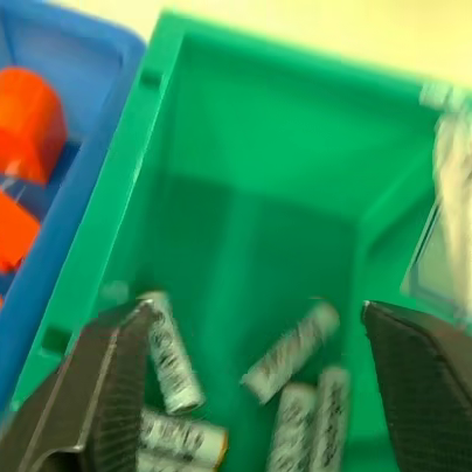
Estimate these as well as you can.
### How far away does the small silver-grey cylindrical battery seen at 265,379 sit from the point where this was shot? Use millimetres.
about 180 millimetres

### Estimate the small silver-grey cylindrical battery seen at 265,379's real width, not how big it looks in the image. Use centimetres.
about 1.4 centimetres

